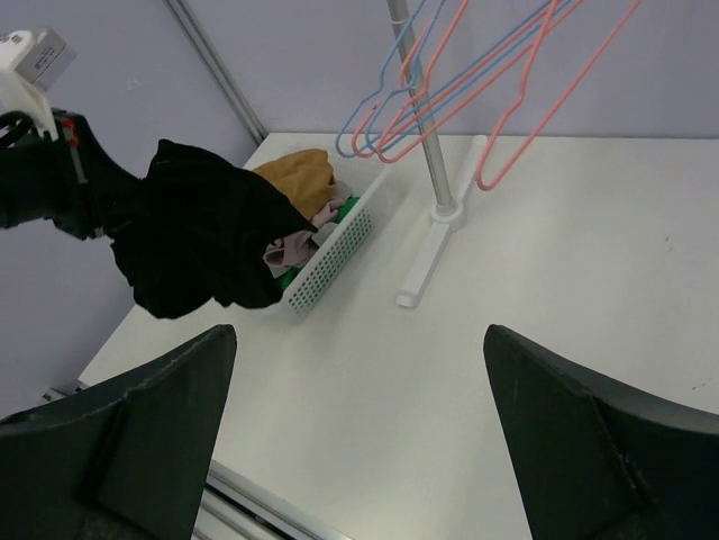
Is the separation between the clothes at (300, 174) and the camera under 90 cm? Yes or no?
Yes
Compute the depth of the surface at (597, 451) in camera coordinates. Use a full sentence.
The camera sees the surface at (597, 451) at a depth of 7.8 cm.
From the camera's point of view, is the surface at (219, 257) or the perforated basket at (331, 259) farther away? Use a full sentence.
Measured from the camera, the farther of the perforated basket at (331, 259) and the surface at (219, 257) is the perforated basket at (331, 259).
